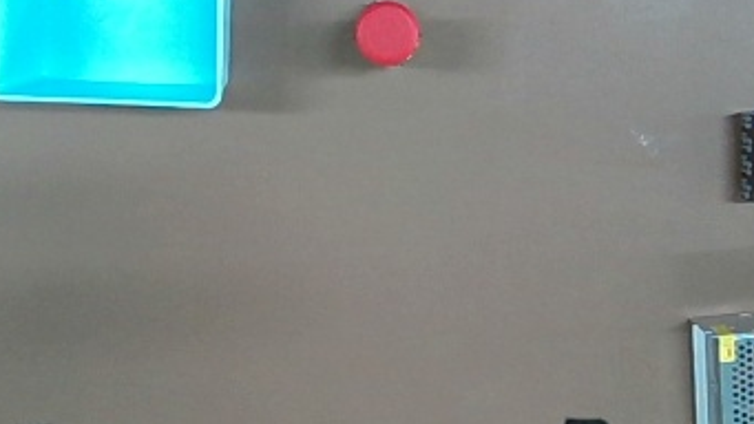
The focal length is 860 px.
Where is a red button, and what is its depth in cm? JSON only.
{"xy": [390, 32], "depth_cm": 51.5}
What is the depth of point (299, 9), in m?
0.59
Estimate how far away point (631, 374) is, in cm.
61.6
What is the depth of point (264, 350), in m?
0.61
